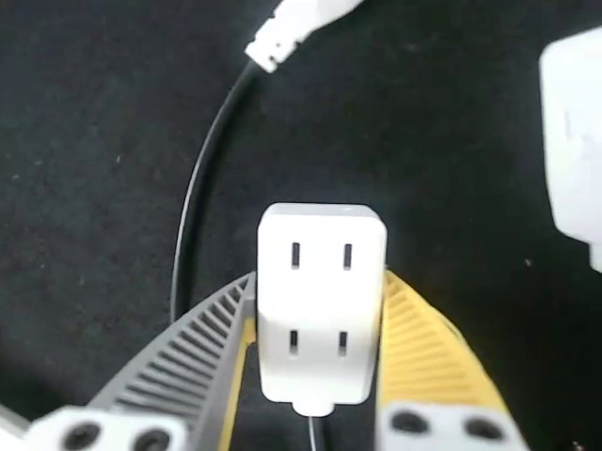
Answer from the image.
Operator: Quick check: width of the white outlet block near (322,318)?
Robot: approx. 3.2 cm
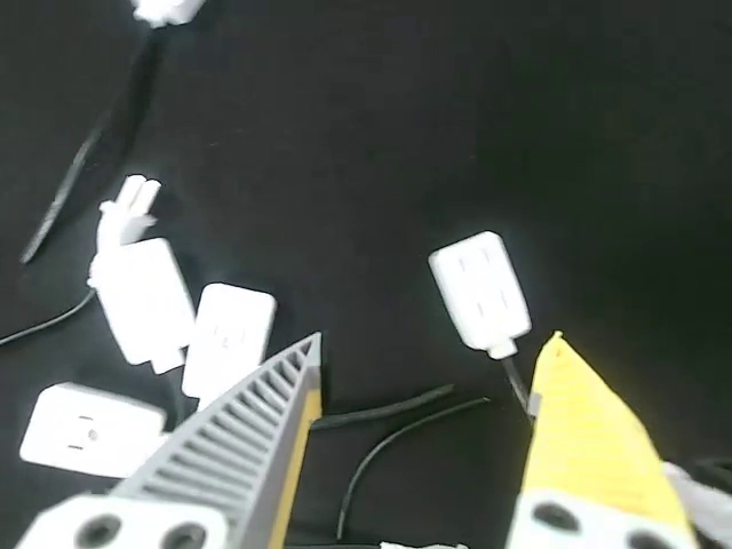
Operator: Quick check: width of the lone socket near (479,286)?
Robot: approx. 3.5 cm
